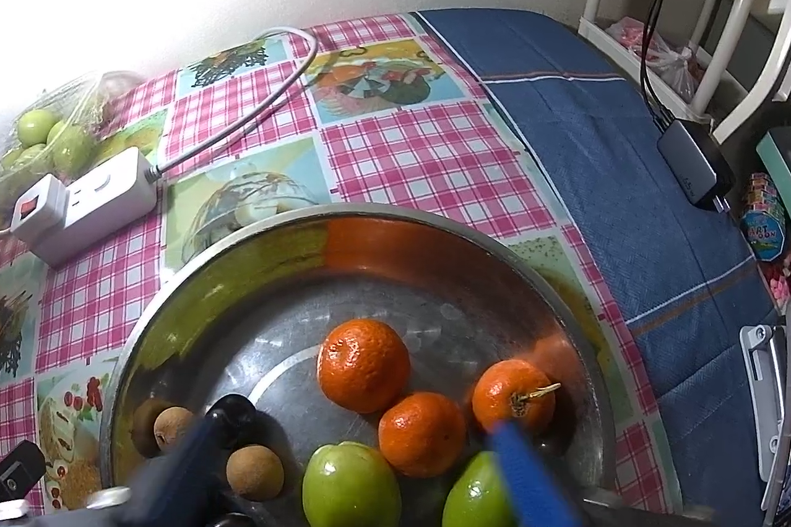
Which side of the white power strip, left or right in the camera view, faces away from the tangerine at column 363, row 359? left
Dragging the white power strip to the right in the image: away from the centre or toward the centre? toward the centre
